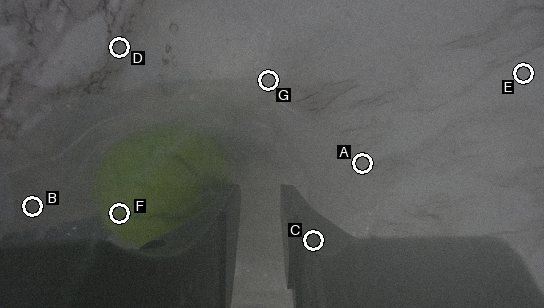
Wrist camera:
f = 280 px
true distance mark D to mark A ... 0.157 meters
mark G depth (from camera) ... 0.149 meters
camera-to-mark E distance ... 0.121 meters
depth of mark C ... 0.075 meters
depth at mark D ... 0.162 meters
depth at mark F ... 0.129 meters
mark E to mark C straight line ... 0.125 meters
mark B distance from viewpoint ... 0.232 meters
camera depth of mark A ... 0.156 meters
